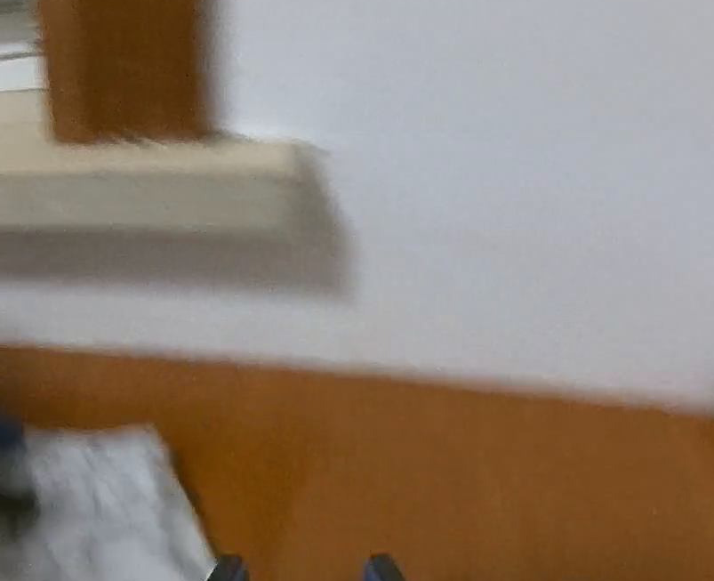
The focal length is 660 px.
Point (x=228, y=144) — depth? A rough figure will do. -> In this image, the depth of point (x=228, y=144) is roughly 23 cm.
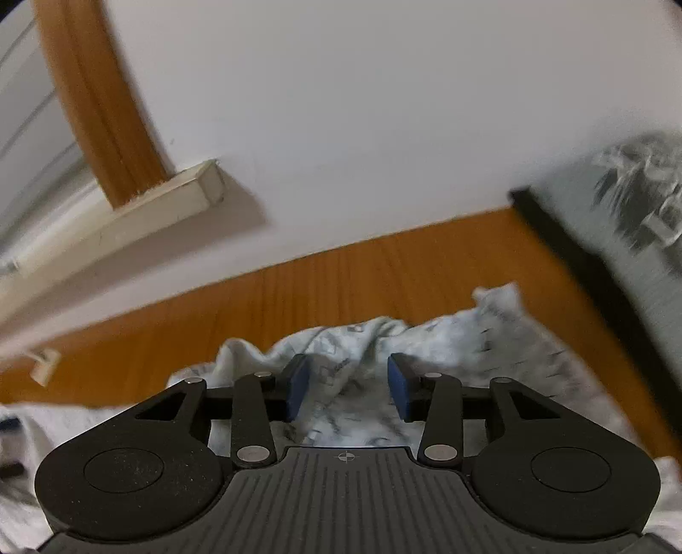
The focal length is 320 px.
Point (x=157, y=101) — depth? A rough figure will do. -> In this image, the depth of point (x=157, y=101) is roughly 18 cm.
